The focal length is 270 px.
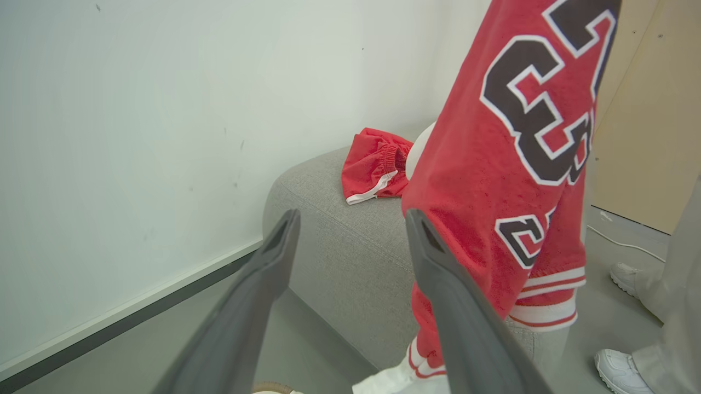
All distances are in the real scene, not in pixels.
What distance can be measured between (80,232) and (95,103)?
8.75 inches

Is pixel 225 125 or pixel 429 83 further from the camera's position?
pixel 429 83

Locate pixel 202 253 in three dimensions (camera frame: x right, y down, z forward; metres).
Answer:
(-0.361, 0.107, 0.625)

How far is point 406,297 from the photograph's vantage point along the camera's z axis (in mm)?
369

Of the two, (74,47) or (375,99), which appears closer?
(74,47)

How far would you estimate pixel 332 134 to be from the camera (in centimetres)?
78.8

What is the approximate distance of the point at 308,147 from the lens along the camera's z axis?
74.0cm

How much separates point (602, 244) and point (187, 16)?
148.8cm

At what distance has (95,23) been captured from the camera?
34.0 centimetres

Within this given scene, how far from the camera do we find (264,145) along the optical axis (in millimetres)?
634

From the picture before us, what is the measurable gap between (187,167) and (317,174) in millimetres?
263

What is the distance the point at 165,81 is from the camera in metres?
0.434

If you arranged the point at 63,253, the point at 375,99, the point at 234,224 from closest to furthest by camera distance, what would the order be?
the point at 63,253, the point at 234,224, the point at 375,99

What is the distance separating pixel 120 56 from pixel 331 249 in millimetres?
443

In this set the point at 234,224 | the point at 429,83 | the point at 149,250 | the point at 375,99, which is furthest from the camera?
the point at 429,83

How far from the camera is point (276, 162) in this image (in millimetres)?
681

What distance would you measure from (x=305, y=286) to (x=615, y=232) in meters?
1.350

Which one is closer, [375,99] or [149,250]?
[149,250]

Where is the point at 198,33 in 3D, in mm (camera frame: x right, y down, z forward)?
(-268, -304, 439)

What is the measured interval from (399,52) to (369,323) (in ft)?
2.721

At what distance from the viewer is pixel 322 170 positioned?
0.538m

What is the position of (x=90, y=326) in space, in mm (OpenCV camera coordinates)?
(-517, 234, 484)

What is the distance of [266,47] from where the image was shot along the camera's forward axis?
538 mm
